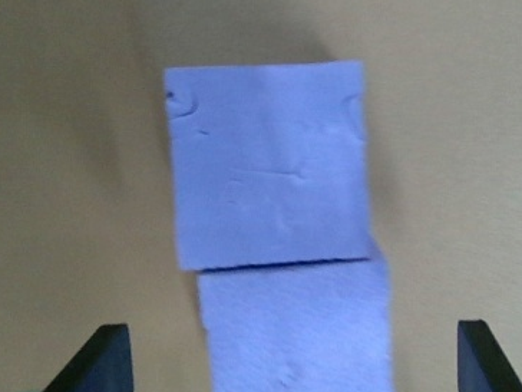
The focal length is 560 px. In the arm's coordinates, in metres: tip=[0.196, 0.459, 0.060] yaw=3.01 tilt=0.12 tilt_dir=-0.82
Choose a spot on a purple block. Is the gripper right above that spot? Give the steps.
Purple block: at (297, 333)
Going straight down, the gripper lands at: (297, 324)
Offset right in the picture ~ -0.001 m
Offset up in the picture ~ -0.003 m
Picture right, in the arm's axes = (cos(yaw), sin(yaw)) = (cos(3.01), sin(3.01)) = (-0.991, 0.131)
Picture up, in the arm's axes = (-sin(yaw), cos(yaw)) = (-0.131, -0.991)
Move = offset right * picture right + offset up * picture up = -0.001 * (-0.991, 0.131) + (-0.003) * (-0.131, -0.991) = (0.001, 0.003) m
Goal = tip + move = (0.196, 0.459) + (0.001, 0.003) = (0.197, 0.462) m
Length of the move = sqrt(0.001**2 + 0.003**2) = 0.003 m
Lined up (within 0.02 m)? 0.003 < 0.02, so yes
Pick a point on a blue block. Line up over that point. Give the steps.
Blue block: at (268, 140)
Going straight down, the gripper lands at: (297, 324)
Offset right in the picture ~ -0.008 m
Offset up in the picture ~ 0.056 m
Picture right, in the arm's axes = (cos(yaw), sin(yaw)) = (cos(3.01), sin(3.01)) = (-0.991, 0.131)
Picture up, in the arm's axes = (-sin(yaw), cos(yaw)) = (-0.131, -0.991)
Move = offset right * picture right + offset up * picture up = -0.008 * (-0.991, 0.131) + 0.056 * (-0.131, -0.991) = (0.001, -0.057) m
Goal = tip + move = (0.196, 0.459) + (0.001, -0.057) = (0.197, 0.402) m
Length of the move = sqrt(0.001**2 + (-0.057)**2) = 0.057 m
Lined up already (within 0.02 m)? 0.057 >= 0.02, so no
